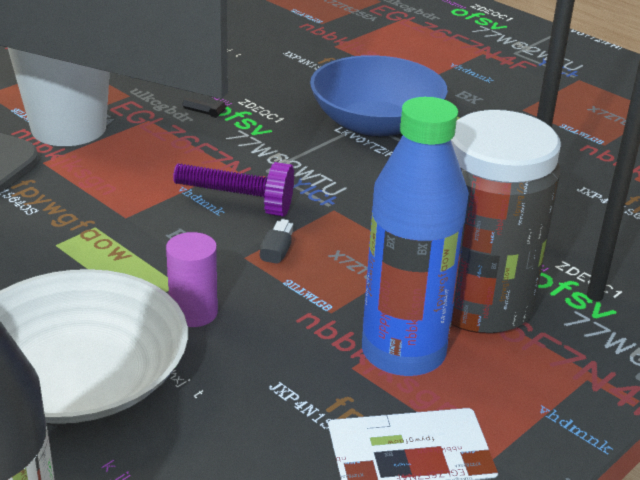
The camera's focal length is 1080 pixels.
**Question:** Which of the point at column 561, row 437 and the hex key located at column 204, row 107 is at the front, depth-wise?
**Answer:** the point at column 561, row 437

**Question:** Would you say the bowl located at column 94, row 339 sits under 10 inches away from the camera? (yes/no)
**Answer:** no

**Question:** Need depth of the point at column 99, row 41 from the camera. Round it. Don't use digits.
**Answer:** twenty-six inches

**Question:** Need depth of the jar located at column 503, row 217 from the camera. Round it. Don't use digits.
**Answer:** twenty-five inches

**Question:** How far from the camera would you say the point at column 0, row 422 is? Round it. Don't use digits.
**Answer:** sixteen inches

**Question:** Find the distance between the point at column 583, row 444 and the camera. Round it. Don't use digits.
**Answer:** twenty-four inches

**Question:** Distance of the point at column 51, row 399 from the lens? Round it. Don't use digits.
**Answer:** twenty-four inches

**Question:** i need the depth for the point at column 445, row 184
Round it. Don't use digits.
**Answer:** twenty-three inches

